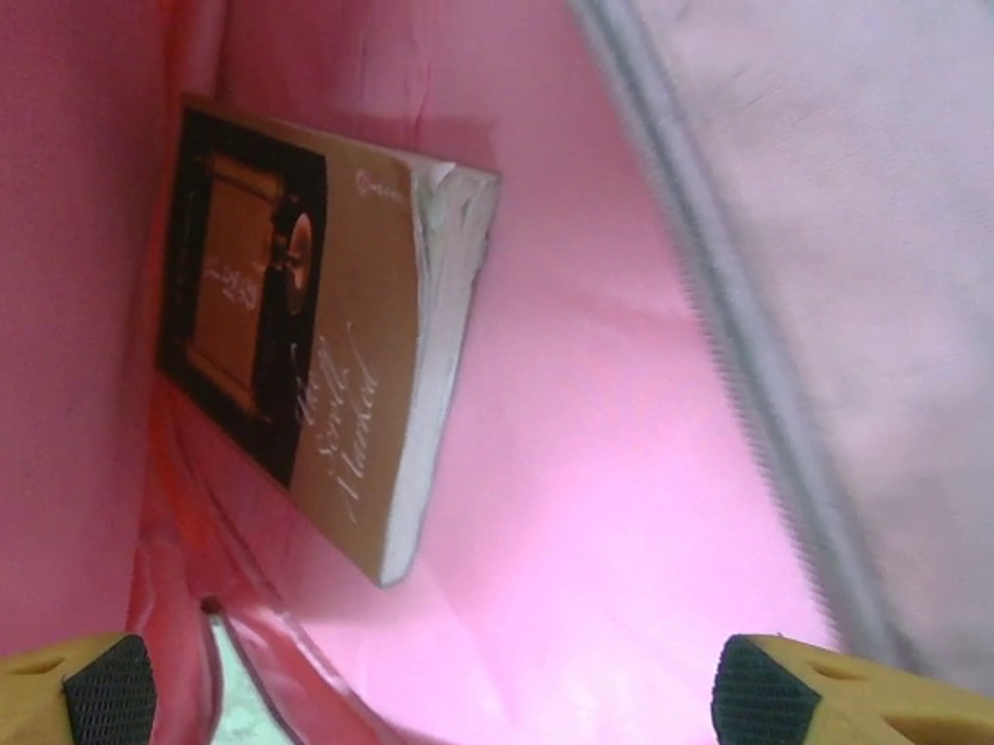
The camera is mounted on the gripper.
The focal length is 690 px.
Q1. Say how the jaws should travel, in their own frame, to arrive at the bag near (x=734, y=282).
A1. right by 69 mm, up by 29 mm, forward by 89 mm

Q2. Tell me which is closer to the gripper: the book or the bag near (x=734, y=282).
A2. bag

